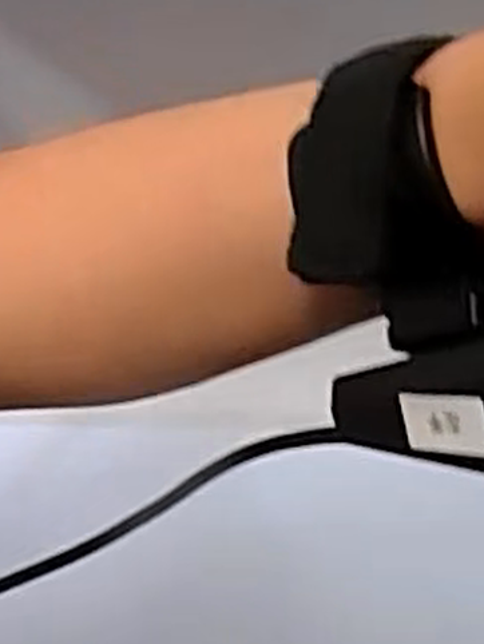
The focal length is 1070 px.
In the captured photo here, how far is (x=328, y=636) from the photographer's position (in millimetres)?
1033

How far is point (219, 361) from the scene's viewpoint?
284mm

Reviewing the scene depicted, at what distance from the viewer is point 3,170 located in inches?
11.74

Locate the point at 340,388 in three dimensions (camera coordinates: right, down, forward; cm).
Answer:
(2.3, 1.6, 25.5)

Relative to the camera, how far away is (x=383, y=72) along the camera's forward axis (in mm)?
214

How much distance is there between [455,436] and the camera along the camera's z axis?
0.731ft

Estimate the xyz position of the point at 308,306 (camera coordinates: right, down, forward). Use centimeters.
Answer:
(1.5, -0.4, 25.0)

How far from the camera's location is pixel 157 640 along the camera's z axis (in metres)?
1.045

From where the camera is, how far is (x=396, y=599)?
40.26 inches

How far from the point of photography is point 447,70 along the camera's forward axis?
20.2 cm

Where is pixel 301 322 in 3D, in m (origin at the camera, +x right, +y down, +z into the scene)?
(0.014, 0.000, 0.259)

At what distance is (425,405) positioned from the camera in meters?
0.227

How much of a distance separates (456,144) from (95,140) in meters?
0.116

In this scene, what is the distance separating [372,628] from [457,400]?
2.821 ft
